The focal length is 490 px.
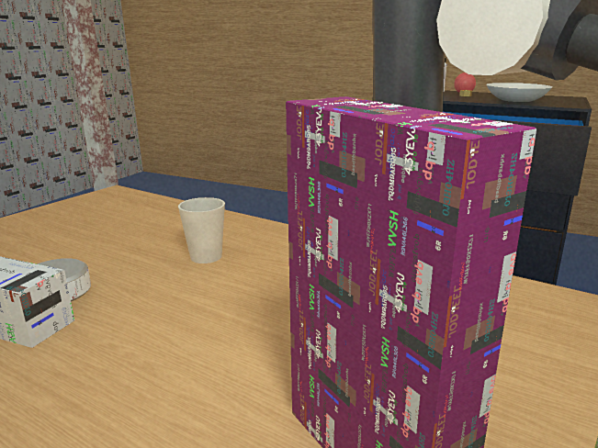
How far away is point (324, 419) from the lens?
0.412m

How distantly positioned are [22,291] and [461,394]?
0.483 metres

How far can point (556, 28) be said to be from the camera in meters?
0.406

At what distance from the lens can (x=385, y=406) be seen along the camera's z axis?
33.1cm

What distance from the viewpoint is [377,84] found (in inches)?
20.70

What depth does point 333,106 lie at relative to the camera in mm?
332

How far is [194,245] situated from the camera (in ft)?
2.528

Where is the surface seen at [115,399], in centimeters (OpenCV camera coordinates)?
(-18.2, 17.5, 49.3)

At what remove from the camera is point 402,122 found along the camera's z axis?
271 mm

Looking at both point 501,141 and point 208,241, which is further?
point 208,241

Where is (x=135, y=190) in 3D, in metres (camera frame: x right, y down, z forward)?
(-0.380, -0.078, 1.157)

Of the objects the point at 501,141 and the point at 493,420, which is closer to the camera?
the point at 501,141

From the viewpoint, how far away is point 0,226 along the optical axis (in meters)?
0.948

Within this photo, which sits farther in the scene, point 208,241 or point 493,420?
point 208,241

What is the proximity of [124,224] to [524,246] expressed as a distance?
109.3 cm

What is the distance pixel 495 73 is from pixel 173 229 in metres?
0.653

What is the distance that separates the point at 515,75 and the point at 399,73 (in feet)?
7.787

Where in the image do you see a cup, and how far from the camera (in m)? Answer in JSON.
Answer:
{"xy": [203, 228], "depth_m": 0.754}

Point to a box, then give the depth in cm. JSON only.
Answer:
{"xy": [400, 273], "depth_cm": 29.0}
